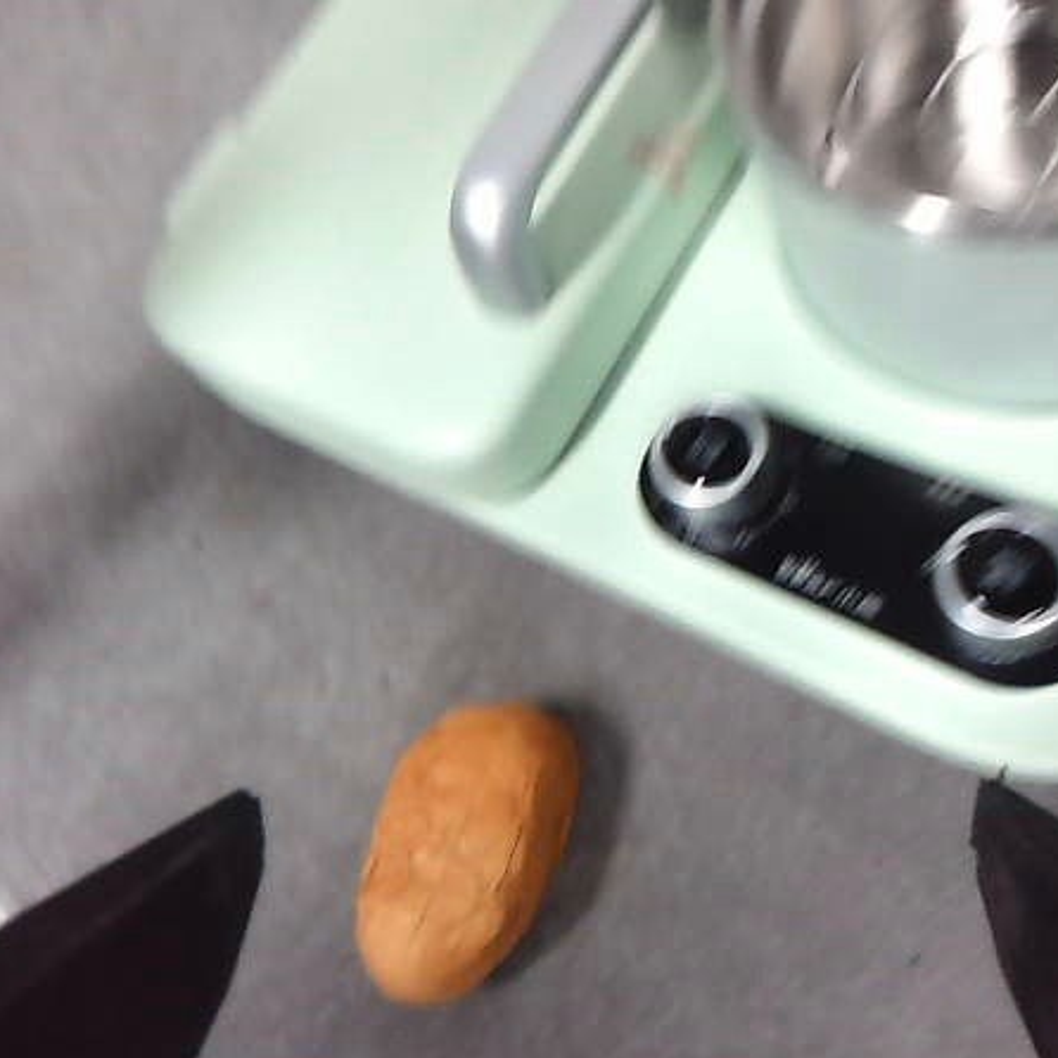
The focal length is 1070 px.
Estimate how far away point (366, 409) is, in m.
0.324
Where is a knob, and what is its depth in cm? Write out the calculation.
Position in the image: (1011, 570)
Endpoints: (980, 514), (1047, 648)
Size in the image = √((1047 − 980)² + (648 − 514)²) = 150 px
Physical size ≈ 3.6 cm
Depth = focal length × physical size / size in the image = 1070 × 3.6 / 150 = 25.7 cm
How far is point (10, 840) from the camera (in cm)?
41.2
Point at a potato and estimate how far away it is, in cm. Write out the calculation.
Position in the image: (473, 817)
Endpoints: (422, 1002), (507, 703)
Size in the image = √((507 − 422)² + (1002 − 703)²) = 311 px
Physical size ≈ 8.8 cm
Depth = focal length × physical size / size in the image = 1070 × 8.8 / 311 = 30.3 cm
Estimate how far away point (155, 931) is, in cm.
9.9
